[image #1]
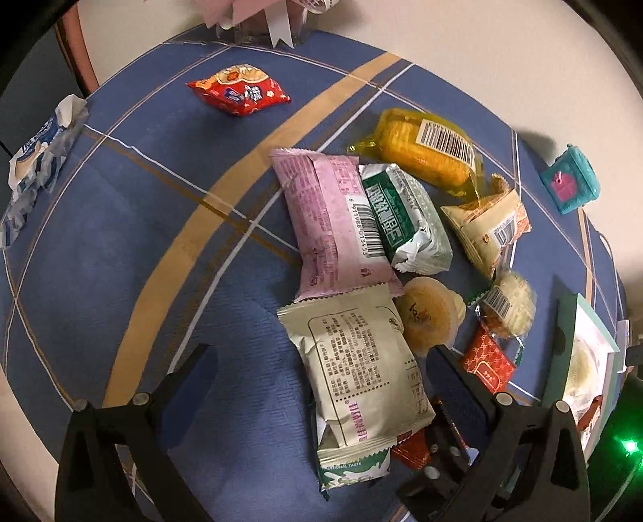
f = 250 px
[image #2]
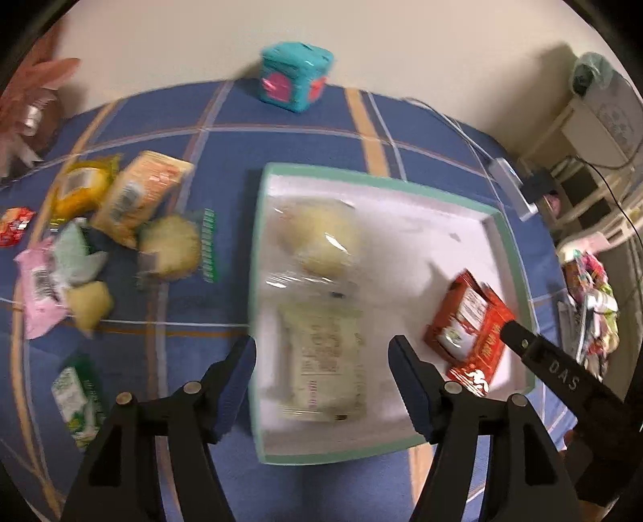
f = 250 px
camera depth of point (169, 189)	7.9 inches
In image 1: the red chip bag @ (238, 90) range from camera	6.0 inches
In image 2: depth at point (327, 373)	6.2 inches
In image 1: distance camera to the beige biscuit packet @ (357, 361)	4.3 inches
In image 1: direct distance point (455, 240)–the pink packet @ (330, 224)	4.5 inches
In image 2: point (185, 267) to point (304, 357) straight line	4.3 inches
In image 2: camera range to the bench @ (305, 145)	10.0 inches
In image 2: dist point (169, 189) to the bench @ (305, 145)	6.1 inches
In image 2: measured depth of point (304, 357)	6.2 inches
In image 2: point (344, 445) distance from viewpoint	6.1 inches
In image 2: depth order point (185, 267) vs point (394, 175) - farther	Point (394, 175)
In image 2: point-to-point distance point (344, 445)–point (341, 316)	4.0 inches
